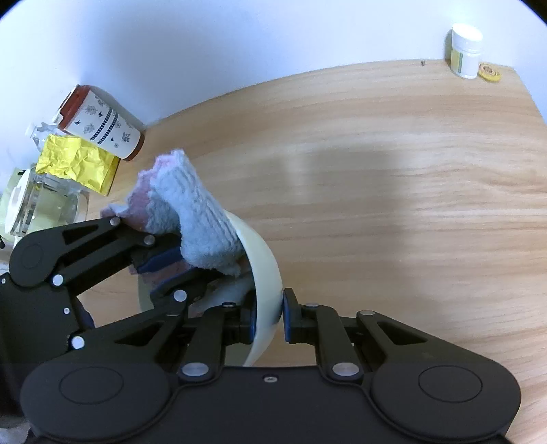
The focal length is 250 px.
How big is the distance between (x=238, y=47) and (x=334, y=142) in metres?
0.190

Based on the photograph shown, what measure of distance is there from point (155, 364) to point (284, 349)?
19.3 cm

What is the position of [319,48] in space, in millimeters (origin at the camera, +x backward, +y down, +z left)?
(-265, -250, -63)

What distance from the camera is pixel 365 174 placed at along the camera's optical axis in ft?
0.787

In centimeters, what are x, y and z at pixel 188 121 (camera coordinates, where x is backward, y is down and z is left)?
(-38.6, -19.8, 14.1)

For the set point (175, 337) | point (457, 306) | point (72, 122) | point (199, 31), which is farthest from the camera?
point (72, 122)

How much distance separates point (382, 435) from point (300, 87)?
36.4 cm

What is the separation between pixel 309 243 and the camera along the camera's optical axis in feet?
0.811

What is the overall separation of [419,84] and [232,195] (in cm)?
27.6

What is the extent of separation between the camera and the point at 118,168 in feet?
1.481

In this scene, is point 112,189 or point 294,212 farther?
point 112,189

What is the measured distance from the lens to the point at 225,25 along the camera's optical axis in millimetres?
235

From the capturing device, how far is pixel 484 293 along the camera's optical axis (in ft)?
0.538

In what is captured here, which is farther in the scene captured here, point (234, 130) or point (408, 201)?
point (234, 130)

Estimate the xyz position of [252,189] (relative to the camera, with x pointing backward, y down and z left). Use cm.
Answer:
(-29.2, -5.6, 2.3)

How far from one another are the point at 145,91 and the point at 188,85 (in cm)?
8.2

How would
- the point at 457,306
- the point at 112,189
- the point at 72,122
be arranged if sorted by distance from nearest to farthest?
the point at 457,306, the point at 72,122, the point at 112,189

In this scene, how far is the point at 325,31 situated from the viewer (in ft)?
0.774

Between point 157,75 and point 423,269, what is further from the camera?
point 157,75

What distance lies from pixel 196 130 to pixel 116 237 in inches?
11.22

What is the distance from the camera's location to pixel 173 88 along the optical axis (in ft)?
1.134

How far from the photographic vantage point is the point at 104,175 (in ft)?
1.389

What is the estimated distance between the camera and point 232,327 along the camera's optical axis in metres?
0.090
